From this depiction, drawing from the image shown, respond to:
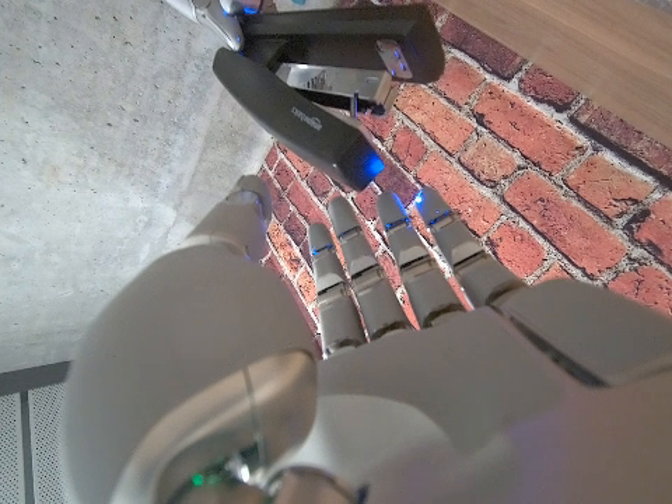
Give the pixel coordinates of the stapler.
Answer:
(329, 76)

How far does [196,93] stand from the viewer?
796mm

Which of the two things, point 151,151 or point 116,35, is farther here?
point 151,151

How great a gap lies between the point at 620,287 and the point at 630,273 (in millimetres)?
21

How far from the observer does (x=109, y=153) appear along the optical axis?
0.785m

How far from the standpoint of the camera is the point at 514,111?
0.528 meters

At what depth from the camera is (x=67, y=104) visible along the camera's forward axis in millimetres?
678

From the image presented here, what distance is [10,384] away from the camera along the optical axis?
3.564 ft

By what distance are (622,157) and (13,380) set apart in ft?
5.793

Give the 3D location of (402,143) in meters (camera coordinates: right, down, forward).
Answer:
(0.140, -0.209, 0.664)

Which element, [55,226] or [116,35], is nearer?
[116,35]

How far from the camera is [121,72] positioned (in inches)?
27.05

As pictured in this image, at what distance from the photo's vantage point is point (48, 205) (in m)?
0.794

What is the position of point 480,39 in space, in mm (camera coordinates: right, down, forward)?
(259, -347, 567)

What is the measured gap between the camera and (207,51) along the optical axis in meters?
0.748

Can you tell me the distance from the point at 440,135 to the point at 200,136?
2.120 feet

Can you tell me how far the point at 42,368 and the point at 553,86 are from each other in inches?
67.63

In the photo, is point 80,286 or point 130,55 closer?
point 130,55
